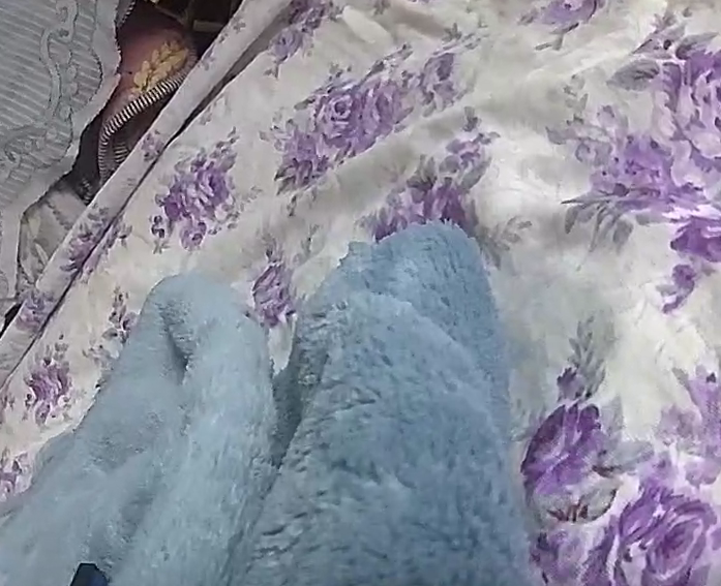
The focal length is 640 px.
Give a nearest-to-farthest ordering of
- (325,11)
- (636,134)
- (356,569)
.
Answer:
(356,569)
(636,134)
(325,11)

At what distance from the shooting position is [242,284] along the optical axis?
25.2 cm

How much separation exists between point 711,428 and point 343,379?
2.14 inches

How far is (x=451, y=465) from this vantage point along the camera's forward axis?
3.12 inches

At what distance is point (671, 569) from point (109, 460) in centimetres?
15.9

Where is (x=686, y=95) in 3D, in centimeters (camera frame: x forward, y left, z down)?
(11.7, -6.9, -4.4)

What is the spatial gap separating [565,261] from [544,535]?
0.053m

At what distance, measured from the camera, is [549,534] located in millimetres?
83

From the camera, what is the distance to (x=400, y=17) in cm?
24.4

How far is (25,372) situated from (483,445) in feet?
1.197

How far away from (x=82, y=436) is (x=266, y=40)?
213 mm

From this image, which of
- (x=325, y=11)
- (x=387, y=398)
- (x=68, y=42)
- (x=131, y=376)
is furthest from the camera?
(x=68, y=42)

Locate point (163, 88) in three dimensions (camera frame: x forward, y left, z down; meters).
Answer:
(0.492, 0.153, -0.175)

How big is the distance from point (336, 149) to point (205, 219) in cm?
8.2

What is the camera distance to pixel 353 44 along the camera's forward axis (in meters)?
0.258

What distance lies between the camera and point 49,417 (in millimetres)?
342

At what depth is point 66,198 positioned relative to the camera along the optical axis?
1.702 ft

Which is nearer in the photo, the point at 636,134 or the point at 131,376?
the point at 636,134

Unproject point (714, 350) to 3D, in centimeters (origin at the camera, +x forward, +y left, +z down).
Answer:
(8.3, -5.3, 0.6)

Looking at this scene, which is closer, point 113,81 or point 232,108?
point 232,108

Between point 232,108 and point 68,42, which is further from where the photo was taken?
point 68,42

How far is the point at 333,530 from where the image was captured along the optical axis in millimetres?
71

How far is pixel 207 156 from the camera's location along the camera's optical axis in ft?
0.962
